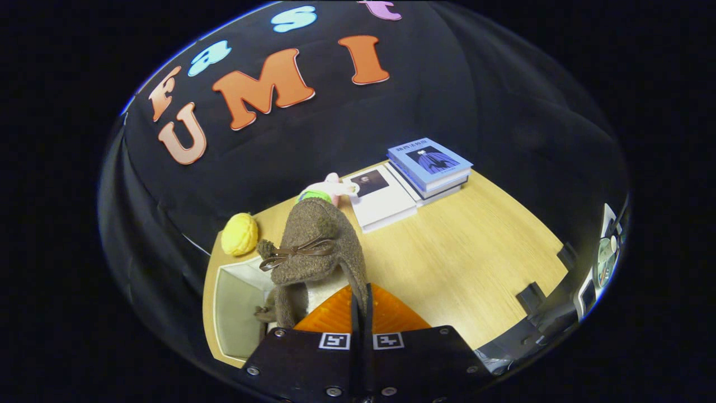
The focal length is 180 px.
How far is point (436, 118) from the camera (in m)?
0.699
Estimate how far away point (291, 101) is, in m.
0.518
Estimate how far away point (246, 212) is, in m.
0.768
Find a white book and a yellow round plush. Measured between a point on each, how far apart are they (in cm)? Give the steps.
White book: at (384, 203), depth ≈ 49.8 cm
Yellow round plush: at (239, 235), depth ≈ 48.8 cm
Difference in the image plane ≈ 46.8 cm
Depth difference = 49.8 − 48.8 = 1.0 cm
Total distance = √(difference in the image plane² + depth difference²) = √(46.8² + 1.0²) = 46.8 cm
